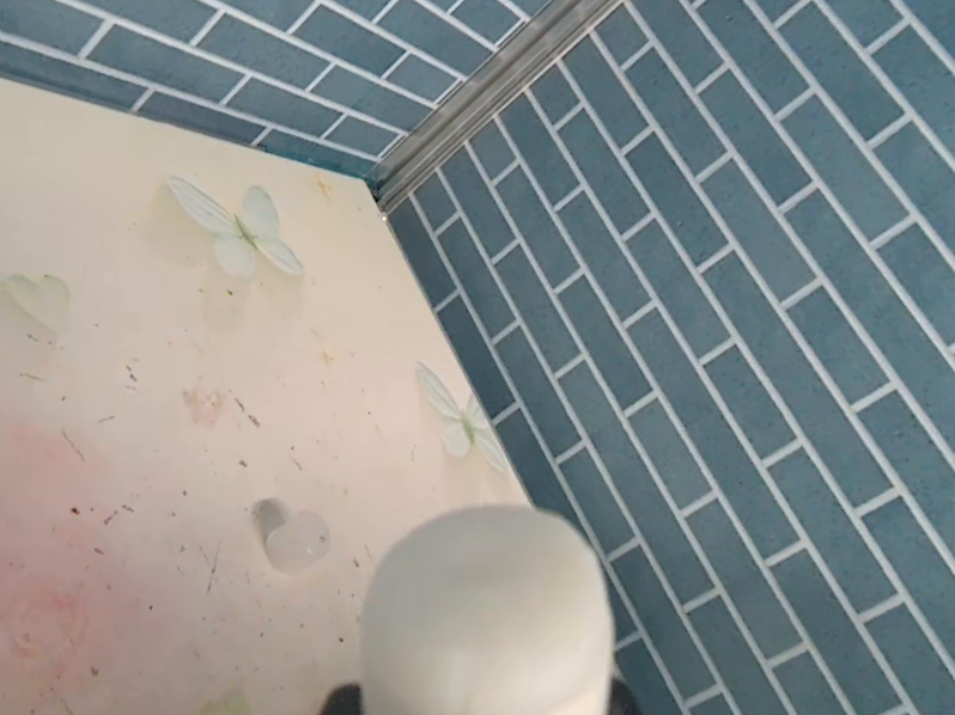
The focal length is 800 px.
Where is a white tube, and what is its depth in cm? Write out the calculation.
Pixel: (484, 616)
Opposite edges: (361, 701), (607, 708)
Span in pixels = sqrt((607 - 361)^2 + (708 - 701)^2) = 246 px
True span ≈ 2.1 cm
Distance from the camera = focal length * true span / span in pixels = 800 * 2.1 / 246 = 6.8 cm
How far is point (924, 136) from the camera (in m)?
0.626
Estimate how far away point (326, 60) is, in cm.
67.3
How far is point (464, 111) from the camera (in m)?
0.810
